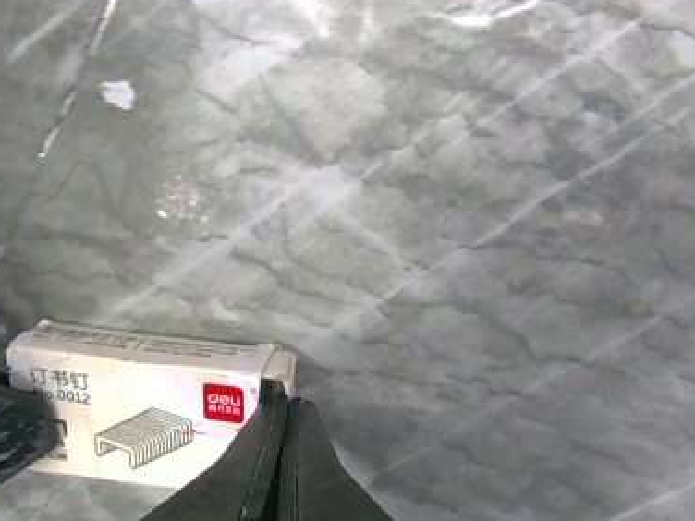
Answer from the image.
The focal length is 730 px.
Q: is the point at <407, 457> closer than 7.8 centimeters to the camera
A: No
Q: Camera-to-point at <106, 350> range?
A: 14.8 centimeters
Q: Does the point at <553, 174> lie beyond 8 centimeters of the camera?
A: Yes
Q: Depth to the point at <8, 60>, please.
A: 14.6 centimeters
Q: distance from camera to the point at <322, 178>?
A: 14.8 centimeters
